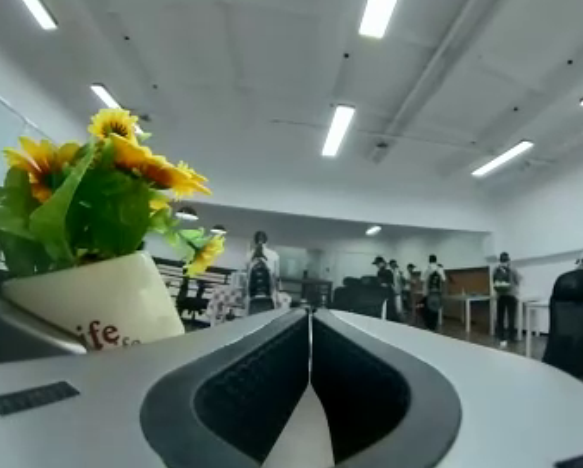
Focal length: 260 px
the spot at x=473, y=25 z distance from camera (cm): 169
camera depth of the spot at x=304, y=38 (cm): 247
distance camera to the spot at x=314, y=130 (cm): 438
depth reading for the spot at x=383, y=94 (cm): 320
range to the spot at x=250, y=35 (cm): 249
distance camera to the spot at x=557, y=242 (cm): 315
